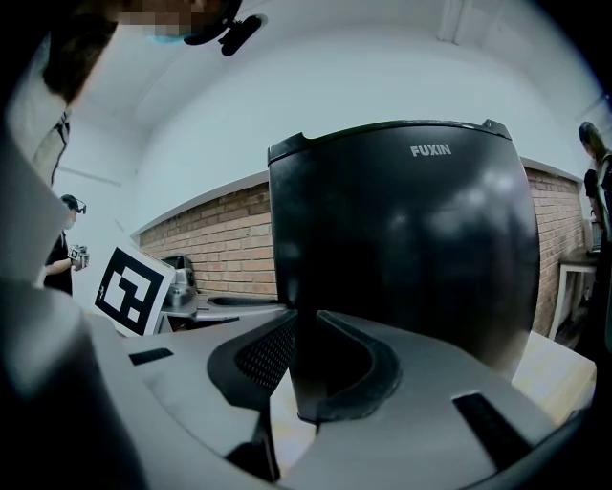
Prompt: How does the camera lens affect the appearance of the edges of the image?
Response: The wide-angle lens bends the scene and leaves the corners of the image dark.

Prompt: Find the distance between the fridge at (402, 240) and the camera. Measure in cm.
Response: 13.3 cm.

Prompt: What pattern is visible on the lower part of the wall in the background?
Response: A brick pattern

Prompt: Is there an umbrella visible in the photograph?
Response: No, there is no umbrella visible in the photograph.

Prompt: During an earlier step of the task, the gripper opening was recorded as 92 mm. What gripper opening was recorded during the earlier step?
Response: The recorded gripper opening was 92 mm.

